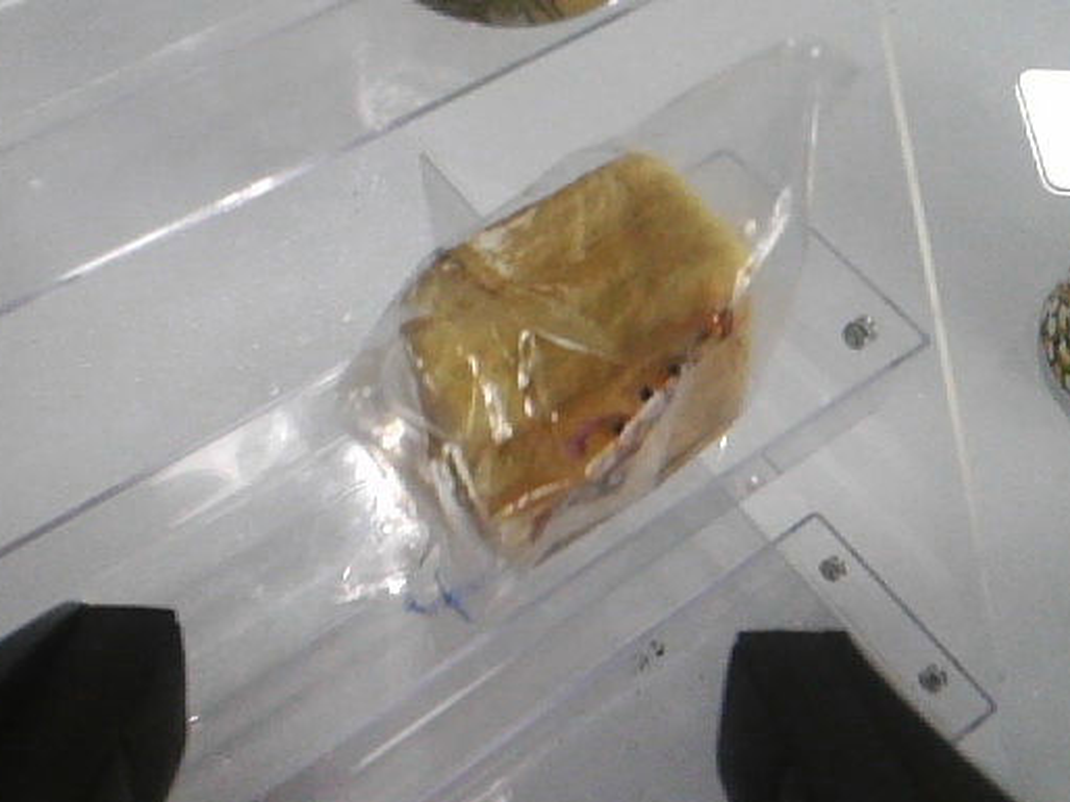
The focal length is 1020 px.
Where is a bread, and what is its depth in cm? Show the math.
Position in the image: (577, 342)
Opposite edges: (430, 439), (744, 246)
Span in pixels = sqrt((744 - 430)^2 + (439 - 246)^2) = 369 px
Actual span ≈ 7.8 cm
Depth = focal length * actual span / span in pixels = 1020 * 7.8 / 369 = 21.6 cm
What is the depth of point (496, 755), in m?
0.334
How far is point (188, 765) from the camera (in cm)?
33.0
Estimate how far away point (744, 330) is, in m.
0.226
